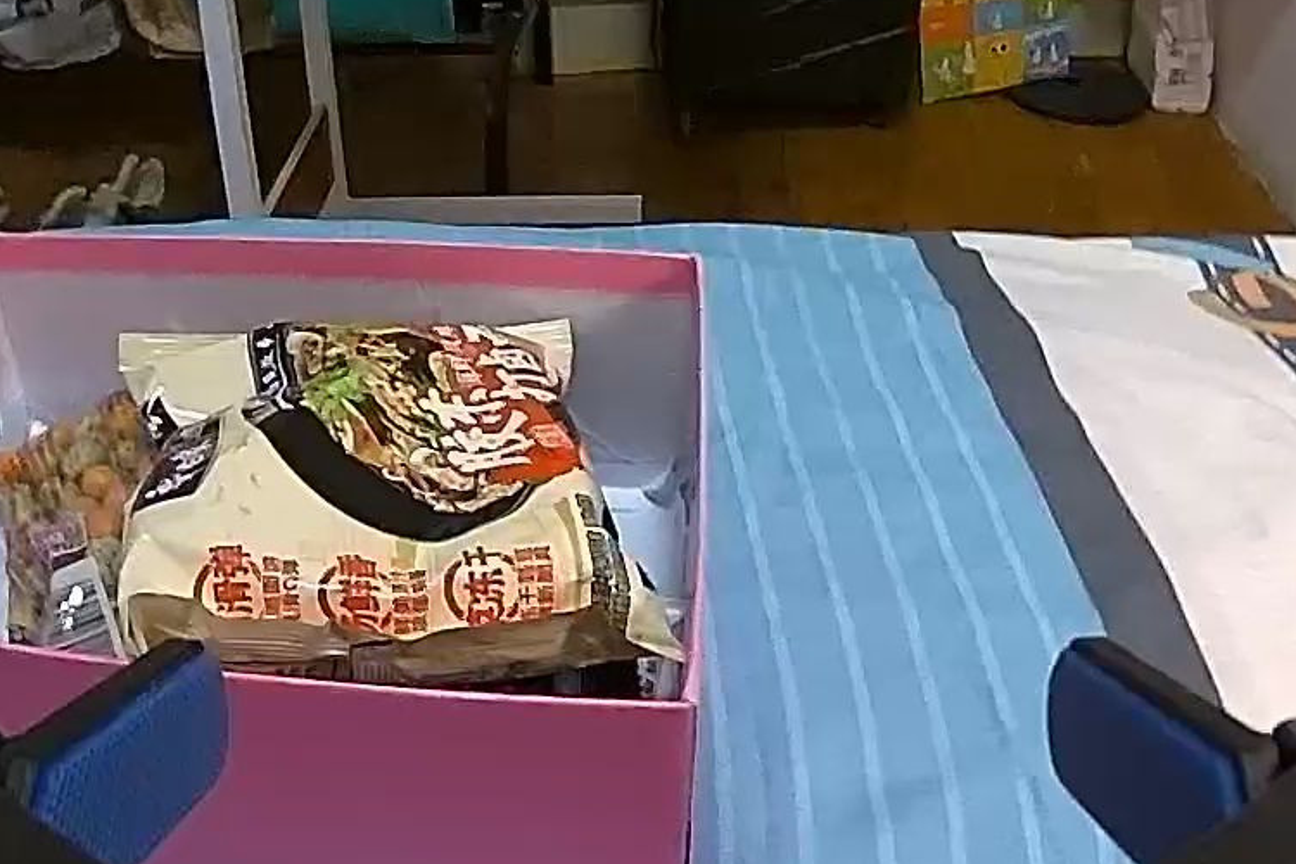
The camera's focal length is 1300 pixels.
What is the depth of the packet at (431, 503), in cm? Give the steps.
True size ≈ 12.4 cm
Edge pixels: (134, 507), (604, 501)
Size in the image = sqrt((604 - 134)^2 + (507 - 501)^2) = 470 px
Distance from the camera = focal length * true size / size in the image = 1300 * 12.4 / 470 = 34.3 cm
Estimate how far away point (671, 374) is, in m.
0.47
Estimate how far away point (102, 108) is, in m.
1.72
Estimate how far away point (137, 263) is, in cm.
46.1
